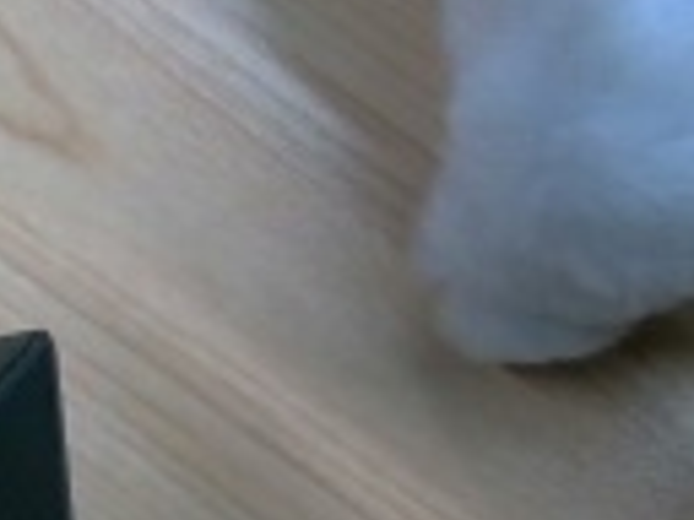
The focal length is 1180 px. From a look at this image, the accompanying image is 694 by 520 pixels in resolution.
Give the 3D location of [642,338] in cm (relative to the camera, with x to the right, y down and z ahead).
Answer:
(3.1, 0.8, 12.0)

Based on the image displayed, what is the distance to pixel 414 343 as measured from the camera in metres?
0.120

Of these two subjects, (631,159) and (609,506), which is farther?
(609,506)

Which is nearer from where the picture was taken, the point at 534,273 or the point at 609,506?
the point at 534,273

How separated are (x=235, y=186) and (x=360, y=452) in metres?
0.030

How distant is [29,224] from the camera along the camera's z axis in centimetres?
12.3

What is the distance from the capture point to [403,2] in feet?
0.424

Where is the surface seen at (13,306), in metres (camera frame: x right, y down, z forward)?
(-0.033, 0.005, 0.121)

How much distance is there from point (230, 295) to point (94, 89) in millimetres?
26

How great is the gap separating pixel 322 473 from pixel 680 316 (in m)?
0.040

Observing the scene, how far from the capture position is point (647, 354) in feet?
0.393

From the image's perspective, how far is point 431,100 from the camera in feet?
0.415

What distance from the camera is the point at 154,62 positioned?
0.128 metres

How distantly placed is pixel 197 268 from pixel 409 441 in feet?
0.092

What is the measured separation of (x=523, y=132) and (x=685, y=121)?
12mm

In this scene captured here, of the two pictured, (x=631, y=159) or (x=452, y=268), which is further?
(x=452, y=268)

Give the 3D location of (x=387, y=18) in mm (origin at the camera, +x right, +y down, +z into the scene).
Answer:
(5, -26, 129)

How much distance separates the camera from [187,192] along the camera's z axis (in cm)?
12.4

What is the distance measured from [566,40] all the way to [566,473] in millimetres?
52

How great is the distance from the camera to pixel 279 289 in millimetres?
122

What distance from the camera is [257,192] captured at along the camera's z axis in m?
0.124
